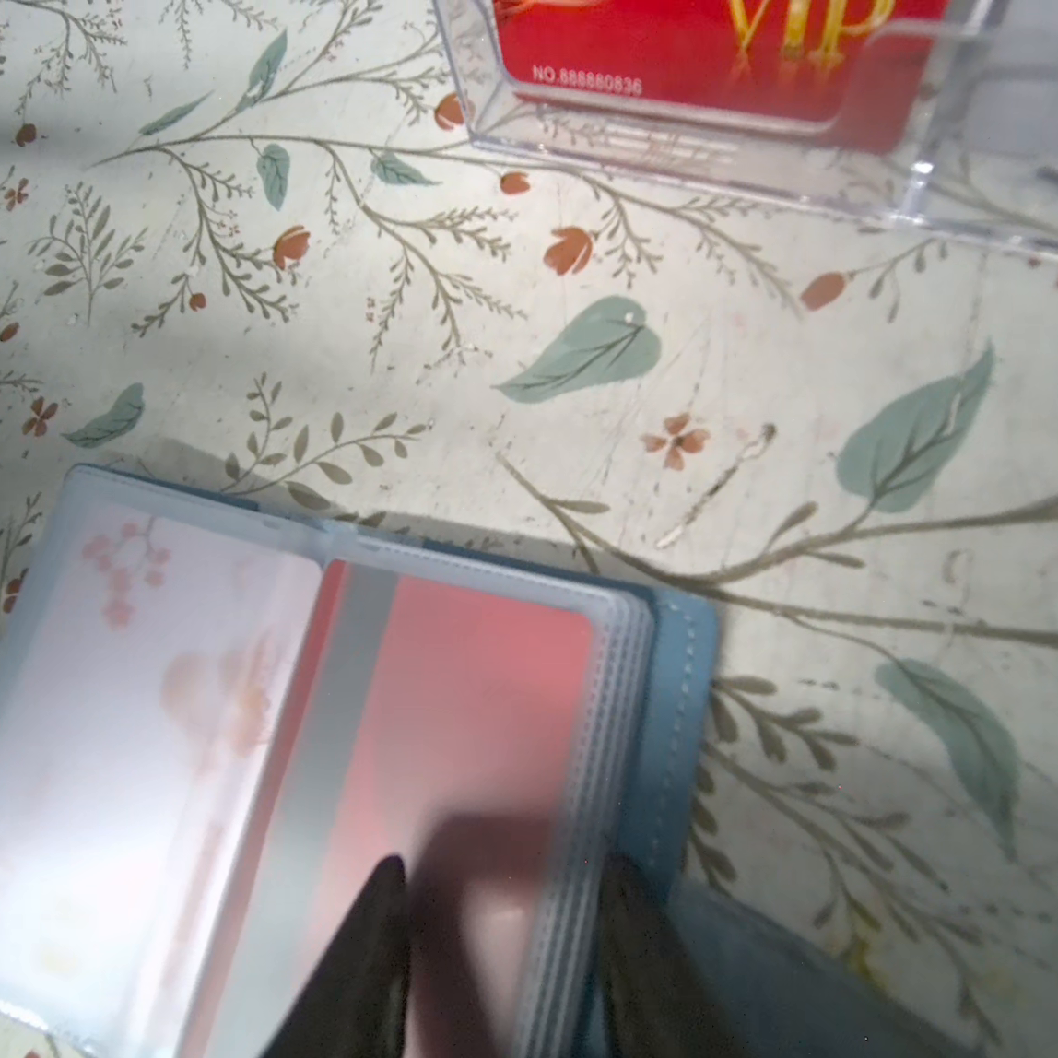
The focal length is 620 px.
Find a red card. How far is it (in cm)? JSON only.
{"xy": [777, 59], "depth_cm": 11.4}
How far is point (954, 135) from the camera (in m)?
0.11
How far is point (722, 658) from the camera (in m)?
0.10
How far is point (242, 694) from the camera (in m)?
0.12
